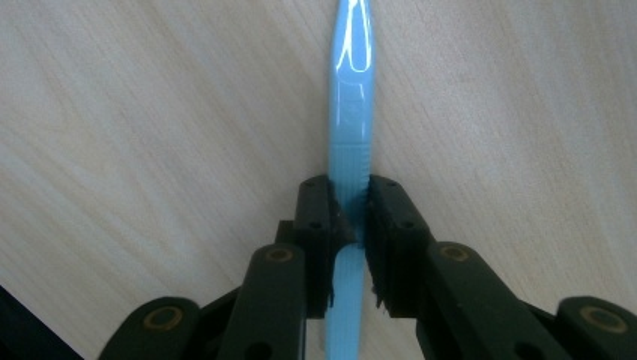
What is the distance between the camera and the point at [439, 246]? (Unit: inches)

2.8 inches, roughly.

What is the distance between the camera and the light blue plastic toothbrush handle at [350, 128]? (Unit: inches)

I'd estimate 3.3 inches.

From the camera, how far is the point at [20, 47]? (Unit: inches)

It's about 3.8 inches away.

Depth estimate for the point at [310, 50], please. (Unit: inches)

The depth is 3.8 inches.

Calculate the distance from the light blue plastic toothbrush handle at [350, 128] to the point at [20, 47]. (Unit: inches)

4.0 inches

For the point at [352, 141] and the point at [436, 141], which is farther from the camera?

The point at [436, 141] is deeper.

